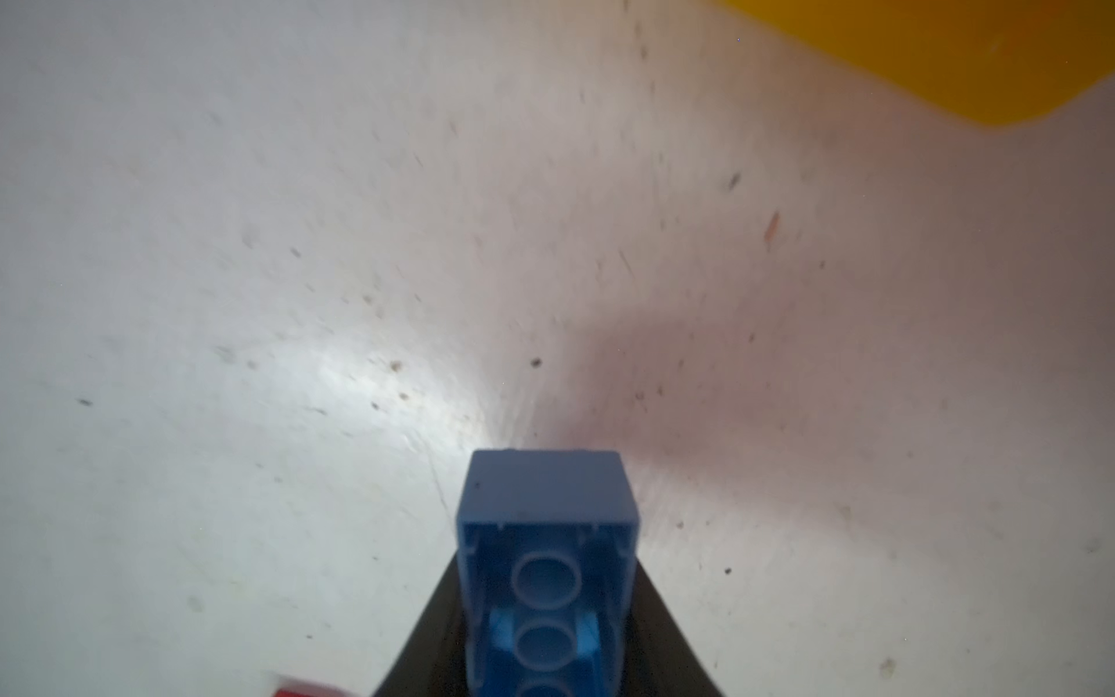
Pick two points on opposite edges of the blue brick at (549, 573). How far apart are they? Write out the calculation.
Actual size ≈ 3.1 cm
Opposite edges: (459, 573), (633, 573)
Size in pixels = 633 − 459 = 174 px
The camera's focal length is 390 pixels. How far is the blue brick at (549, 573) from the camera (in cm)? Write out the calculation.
Depth = focal length × actual size / size in pixels = 390 × 3.1 / 174 = 6.9 cm
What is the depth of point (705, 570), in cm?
13.2
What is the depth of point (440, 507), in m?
0.133
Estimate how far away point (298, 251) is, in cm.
11.4
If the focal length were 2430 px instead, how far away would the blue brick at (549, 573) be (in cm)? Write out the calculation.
Depth = focal length × actual size / size in pixels = 2430 × 3.1 / 174 = 43.3 cm
